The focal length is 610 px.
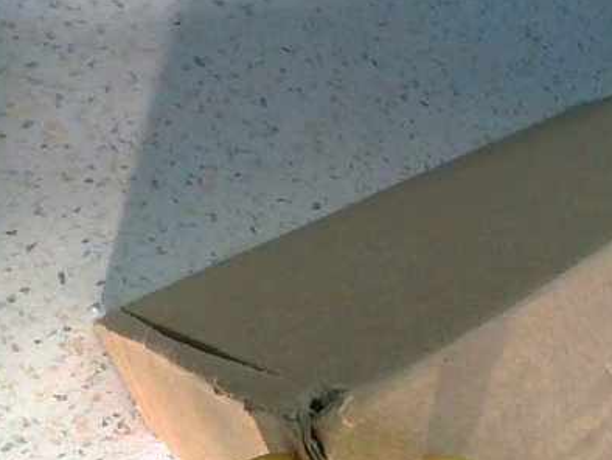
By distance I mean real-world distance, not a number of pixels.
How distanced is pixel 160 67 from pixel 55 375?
11.9 cm

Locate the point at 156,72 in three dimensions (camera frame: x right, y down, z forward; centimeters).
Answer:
(-5.6, -5.9, 23.7)

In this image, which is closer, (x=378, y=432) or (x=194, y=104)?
(x=378, y=432)

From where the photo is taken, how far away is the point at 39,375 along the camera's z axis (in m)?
0.21

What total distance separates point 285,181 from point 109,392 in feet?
0.35

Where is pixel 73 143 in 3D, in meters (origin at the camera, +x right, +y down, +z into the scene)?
(-0.082, -0.030, 0.222)

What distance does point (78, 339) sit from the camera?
0.715ft

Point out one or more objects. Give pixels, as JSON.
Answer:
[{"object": "paper box", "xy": [525, 283]}]

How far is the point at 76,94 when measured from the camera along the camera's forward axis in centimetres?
22.4

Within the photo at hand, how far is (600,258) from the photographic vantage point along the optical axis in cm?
10.8

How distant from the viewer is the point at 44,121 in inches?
8.60

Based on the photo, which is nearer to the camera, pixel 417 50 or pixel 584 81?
pixel 417 50

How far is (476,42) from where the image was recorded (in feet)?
1.01

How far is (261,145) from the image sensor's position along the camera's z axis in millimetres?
253

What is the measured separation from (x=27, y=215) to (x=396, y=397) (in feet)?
0.56

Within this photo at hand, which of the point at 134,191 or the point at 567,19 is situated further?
the point at 567,19

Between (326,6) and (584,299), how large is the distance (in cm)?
20.2

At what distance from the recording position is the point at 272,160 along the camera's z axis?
10.03 inches
